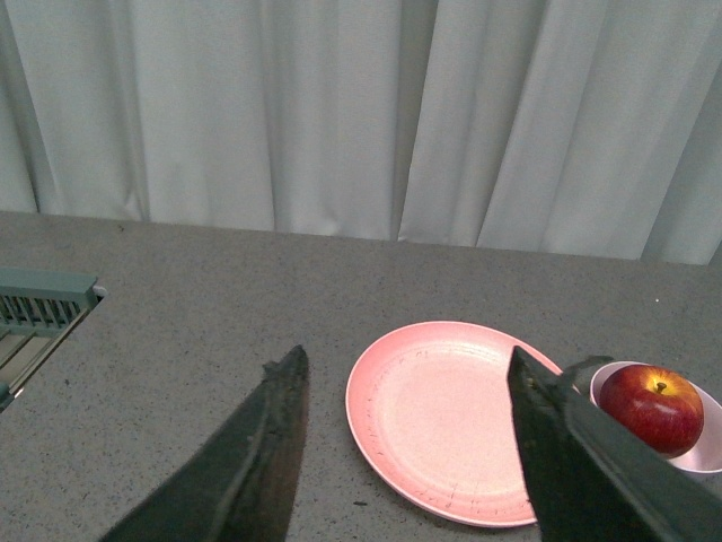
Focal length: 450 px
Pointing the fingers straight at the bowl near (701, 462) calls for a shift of 289mm right and 269mm down.
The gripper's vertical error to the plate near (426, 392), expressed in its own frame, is 258mm down.
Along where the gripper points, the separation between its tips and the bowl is 179mm.
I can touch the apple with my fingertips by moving 236mm right, 213mm down and 197mm forward.
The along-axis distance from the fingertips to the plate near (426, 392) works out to 254mm.
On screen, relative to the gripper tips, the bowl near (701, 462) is lower.
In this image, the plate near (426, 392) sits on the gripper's right.
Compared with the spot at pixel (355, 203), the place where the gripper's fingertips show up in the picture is lower.
